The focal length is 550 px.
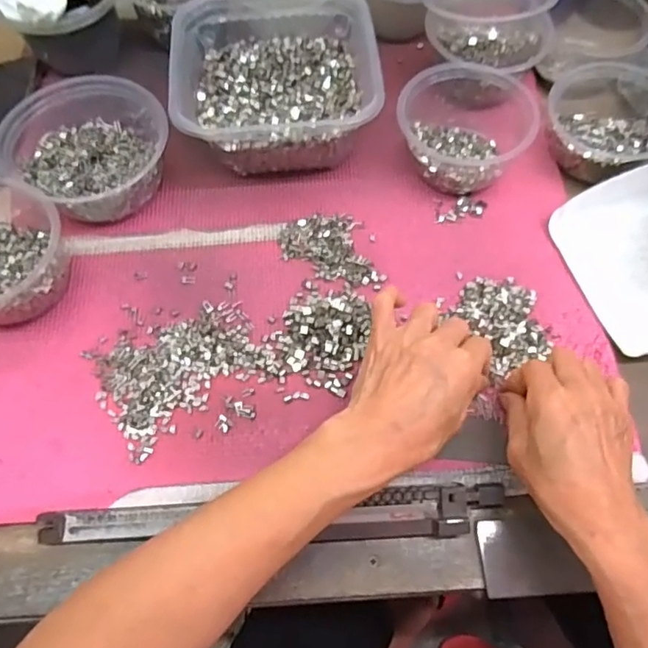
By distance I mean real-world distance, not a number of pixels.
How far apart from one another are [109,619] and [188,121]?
1.191 feet

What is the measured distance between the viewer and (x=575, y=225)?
467mm

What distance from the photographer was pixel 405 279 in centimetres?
46.0

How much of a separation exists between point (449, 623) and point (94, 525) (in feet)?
2.744

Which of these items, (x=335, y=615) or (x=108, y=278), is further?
(x=335, y=615)

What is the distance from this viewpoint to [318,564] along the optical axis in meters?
0.371

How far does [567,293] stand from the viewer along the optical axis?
0.445m

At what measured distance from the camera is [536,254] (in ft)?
1.516

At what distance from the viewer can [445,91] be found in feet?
1.735

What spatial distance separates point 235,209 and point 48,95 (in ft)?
0.587

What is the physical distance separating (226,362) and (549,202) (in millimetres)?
315

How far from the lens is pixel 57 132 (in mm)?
513

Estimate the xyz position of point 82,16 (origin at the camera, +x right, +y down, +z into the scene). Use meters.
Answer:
(-0.227, -0.290, 0.547)

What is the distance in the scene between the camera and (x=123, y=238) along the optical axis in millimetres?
487

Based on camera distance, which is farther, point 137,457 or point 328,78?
point 328,78

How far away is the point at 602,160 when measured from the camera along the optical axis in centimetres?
46.9

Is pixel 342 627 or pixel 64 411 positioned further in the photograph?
pixel 342 627

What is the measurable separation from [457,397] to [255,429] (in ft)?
0.507

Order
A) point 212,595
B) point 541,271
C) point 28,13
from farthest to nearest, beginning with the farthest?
point 28,13 → point 541,271 → point 212,595

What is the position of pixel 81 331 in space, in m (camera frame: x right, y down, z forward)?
(-0.192, 0.006, 0.450)

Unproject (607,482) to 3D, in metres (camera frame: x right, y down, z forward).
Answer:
(0.164, 0.092, 0.304)

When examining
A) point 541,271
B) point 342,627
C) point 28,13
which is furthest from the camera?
point 342,627

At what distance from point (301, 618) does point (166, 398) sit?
30.6 centimetres
